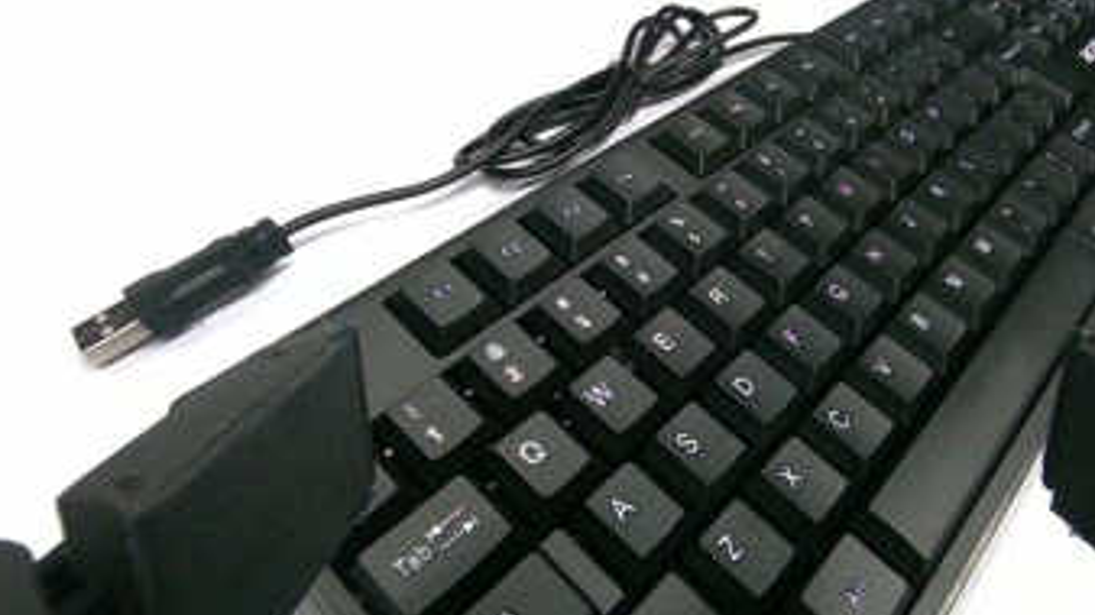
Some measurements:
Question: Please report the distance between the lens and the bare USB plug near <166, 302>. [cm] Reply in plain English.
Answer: The camera sees the bare USB plug near <166, 302> at a depth of 15.2cm.

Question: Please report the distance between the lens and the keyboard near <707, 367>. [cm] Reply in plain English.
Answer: The camera sees the keyboard near <707, 367> at a depth of 15.2cm.

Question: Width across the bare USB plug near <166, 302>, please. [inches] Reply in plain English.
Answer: A gripper closing on the bare USB plug near <166, 302> needs an opening of about 0.5in.

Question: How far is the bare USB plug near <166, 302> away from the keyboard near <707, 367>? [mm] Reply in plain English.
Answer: A straight line from the bare USB plug near <166, 302> to the keyboard near <707, 367> would be 118mm long.

